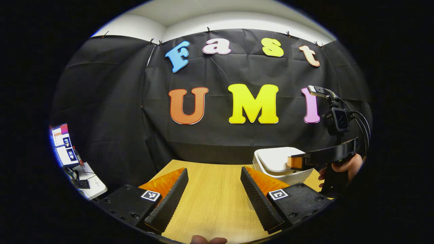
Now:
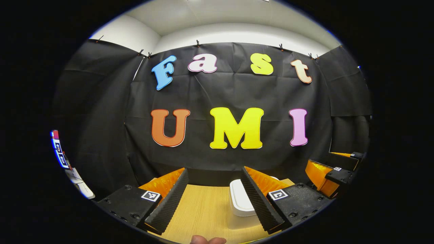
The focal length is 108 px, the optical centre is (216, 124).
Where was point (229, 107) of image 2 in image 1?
[246, 84]
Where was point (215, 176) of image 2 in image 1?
[234, 152]
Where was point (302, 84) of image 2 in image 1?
[311, 67]
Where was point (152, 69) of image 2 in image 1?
[166, 55]
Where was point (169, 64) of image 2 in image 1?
[182, 49]
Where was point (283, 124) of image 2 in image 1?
[296, 101]
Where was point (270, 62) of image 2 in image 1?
[279, 46]
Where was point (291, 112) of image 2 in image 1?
[303, 90]
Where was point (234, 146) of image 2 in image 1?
[252, 121]
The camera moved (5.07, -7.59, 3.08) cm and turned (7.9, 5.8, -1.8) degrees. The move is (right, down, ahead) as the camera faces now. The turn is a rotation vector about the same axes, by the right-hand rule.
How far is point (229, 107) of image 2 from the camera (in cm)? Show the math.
In image 1: (246, 84)
Lens distortion: too large to triangulate
Depth ≈ 65.4 cm
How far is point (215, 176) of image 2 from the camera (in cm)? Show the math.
In image 1: (234, 152)
Lens distortion: too large to triangulate
Depth ≈ 62.4 cm
